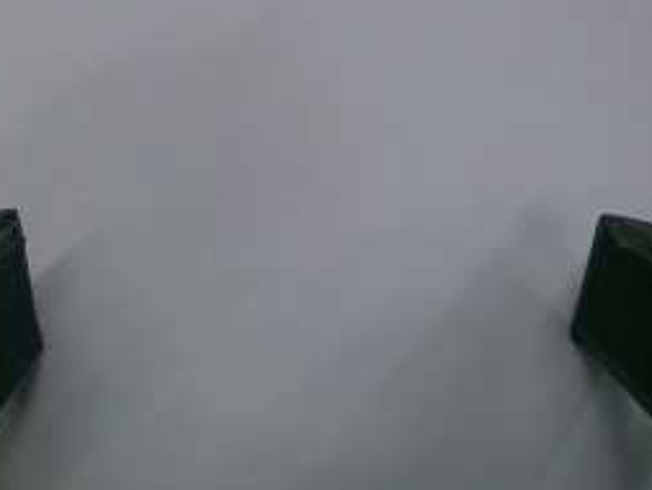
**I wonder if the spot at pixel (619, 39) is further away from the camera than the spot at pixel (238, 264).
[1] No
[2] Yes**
[2]

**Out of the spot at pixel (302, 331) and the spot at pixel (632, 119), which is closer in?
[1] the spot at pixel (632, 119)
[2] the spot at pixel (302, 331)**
[2]

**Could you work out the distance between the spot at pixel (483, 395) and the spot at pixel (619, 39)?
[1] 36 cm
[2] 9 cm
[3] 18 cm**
[2]

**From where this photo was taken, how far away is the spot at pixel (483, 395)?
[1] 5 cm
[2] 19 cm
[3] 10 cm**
[3]

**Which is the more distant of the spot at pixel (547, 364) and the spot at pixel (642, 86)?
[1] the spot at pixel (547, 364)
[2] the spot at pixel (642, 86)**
[2]

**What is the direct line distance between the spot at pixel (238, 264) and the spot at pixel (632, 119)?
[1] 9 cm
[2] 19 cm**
[1]

